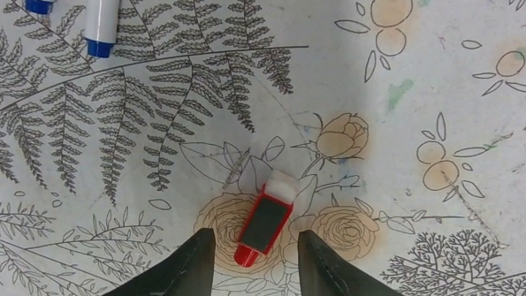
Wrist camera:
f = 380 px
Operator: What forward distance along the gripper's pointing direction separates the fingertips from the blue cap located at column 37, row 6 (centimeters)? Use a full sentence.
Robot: Counting only the direction the gripper points, the blue cap located at column 37, row 6 is ahead of the jaw tips by 4.5 centimeters.
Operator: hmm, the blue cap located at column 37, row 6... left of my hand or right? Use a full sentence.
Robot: Aligning the TCP with the blue cap located at column 37, row 6 requires a shift to the left.
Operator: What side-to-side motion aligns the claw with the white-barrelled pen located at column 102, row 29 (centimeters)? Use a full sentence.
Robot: The off-center distance of the white-barrelled pen located at column 102, row 29 from the gripper centerline is 5.0 centimeters left.
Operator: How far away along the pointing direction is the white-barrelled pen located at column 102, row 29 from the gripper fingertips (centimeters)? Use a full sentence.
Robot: Along the gripper's pointing direction, the white-barrelled pen located at column 102, row 29 lies ahead of the fingertips by 3.9 centimeters.
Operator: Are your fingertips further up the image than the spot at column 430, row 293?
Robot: Yes.
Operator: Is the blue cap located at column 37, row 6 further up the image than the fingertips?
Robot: Yes.
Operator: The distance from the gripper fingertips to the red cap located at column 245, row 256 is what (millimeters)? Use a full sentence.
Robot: The distance separating the red cap located at column 245, row 256 from the fingertips is 9 millimeters.
